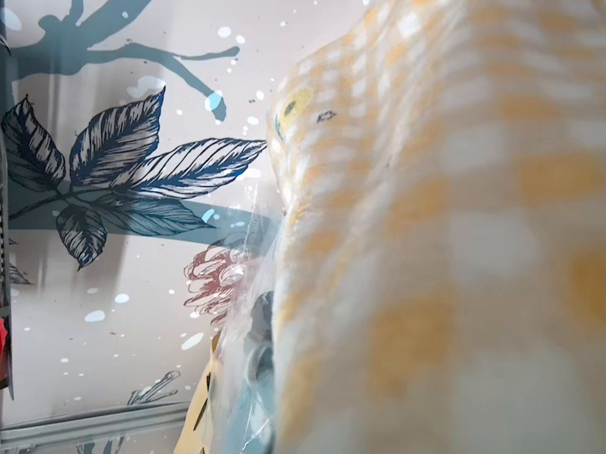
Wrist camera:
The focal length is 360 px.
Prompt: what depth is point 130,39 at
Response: Approximately 42.0 centimetres.

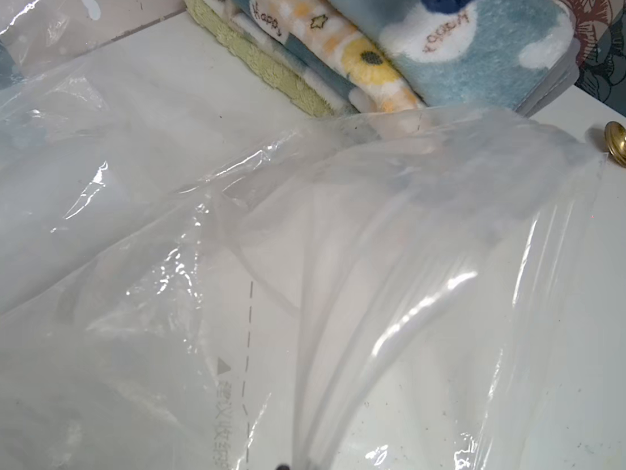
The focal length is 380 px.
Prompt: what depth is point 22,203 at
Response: Approximately 34.1 centimetres.

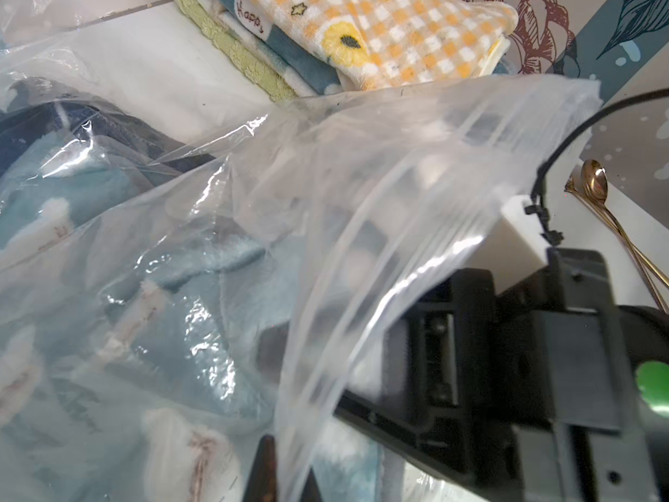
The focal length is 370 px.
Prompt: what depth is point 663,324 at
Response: Approximately 14.8 centimetres.

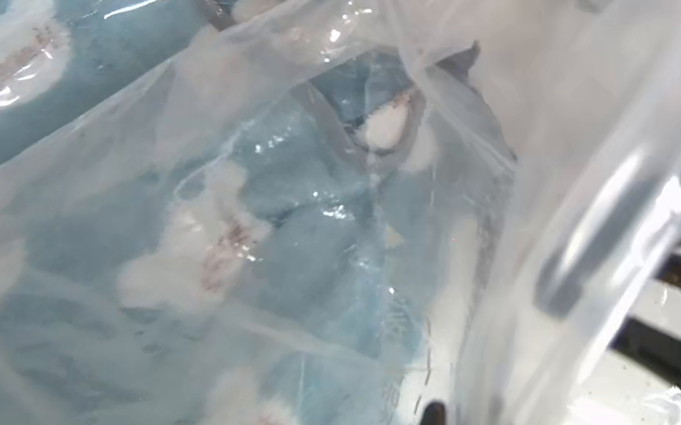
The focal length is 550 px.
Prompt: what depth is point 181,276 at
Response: Approximately 23.9 centimetres.

